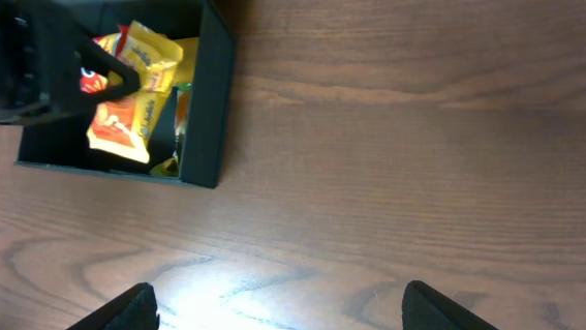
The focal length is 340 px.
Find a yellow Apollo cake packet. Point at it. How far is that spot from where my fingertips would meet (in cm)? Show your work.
Where the fingertips would meet: at (274, 308), depth ~ 9.5 cm
Yellow Apollo cake packet: at (123, 124), depth ~ 27.6 cm
Ahead = object depth - fingertip depth = 27.6 - 9.5 = 18.1 cm
Right of the fingertips ~ -12.5 cm
Down from the fingertips ~ -8.4 cm
Distance = sqrt(ahead**2 + right**2 + down**2) = sqrt(18.1**2 + (-12.5)**2 + (-8.4)**2) = 23.5 cm
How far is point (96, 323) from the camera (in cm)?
6.9
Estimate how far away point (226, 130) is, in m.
0.388
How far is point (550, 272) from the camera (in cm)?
30.3
